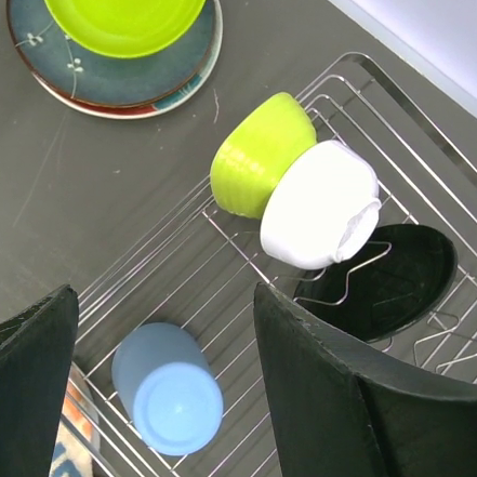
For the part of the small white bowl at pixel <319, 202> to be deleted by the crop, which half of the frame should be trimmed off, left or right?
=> right
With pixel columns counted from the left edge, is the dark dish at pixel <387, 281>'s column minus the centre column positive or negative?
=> positive
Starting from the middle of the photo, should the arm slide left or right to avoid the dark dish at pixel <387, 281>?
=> left
